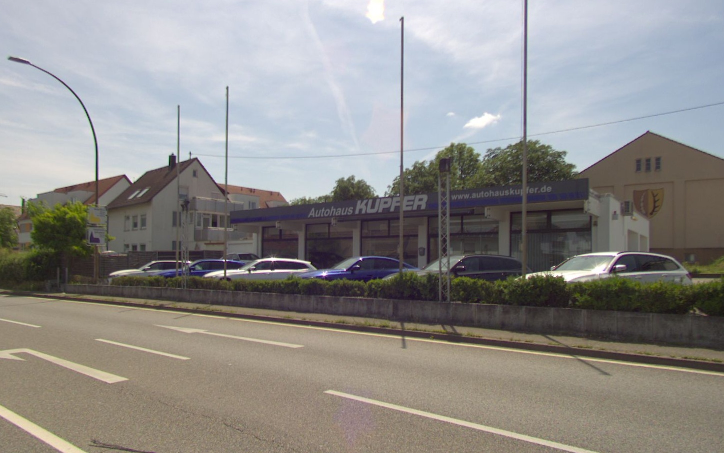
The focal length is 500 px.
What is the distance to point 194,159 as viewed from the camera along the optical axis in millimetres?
49331

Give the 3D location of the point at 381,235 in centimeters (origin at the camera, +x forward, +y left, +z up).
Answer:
(3027, -111, -55)

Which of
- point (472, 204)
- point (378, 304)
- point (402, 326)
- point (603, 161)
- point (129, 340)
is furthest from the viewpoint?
point (603, 161)

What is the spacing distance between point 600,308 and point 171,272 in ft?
56.9

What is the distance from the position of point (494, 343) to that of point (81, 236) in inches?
895

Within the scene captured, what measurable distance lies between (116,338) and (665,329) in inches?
381

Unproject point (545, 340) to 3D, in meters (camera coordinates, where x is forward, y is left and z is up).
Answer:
(8.48, -2.99, -1.83)

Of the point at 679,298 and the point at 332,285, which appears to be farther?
the point at 332,285

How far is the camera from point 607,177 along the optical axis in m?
51.2

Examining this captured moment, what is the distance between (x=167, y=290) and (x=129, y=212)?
32229mm

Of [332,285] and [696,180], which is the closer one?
[332,285]

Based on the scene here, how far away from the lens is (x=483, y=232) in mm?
27473

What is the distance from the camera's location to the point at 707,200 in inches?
1863

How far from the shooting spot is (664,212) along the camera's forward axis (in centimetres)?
4876

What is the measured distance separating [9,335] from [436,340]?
8.64m

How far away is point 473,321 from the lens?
405 inches

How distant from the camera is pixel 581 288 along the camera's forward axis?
931cm

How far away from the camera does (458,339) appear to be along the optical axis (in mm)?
8944

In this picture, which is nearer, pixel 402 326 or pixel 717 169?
pixel 402 326

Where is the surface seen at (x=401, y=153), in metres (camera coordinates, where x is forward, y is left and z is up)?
(12.52, -0.92, 1.73)

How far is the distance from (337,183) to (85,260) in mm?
35894

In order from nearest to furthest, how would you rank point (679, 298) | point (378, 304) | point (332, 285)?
point (679, 298)
point (378, 304)
point (332, 285)

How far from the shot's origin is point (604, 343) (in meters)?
8.16
